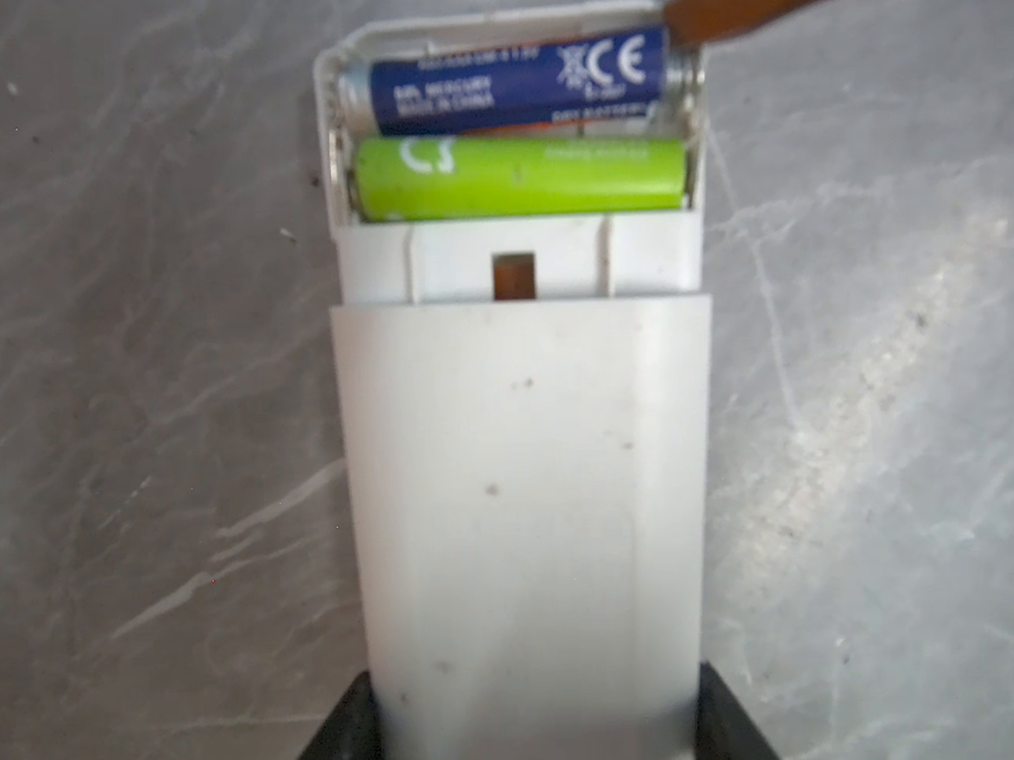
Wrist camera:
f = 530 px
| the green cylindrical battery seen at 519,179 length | 43mm |
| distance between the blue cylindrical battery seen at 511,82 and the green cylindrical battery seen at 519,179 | 12mm |
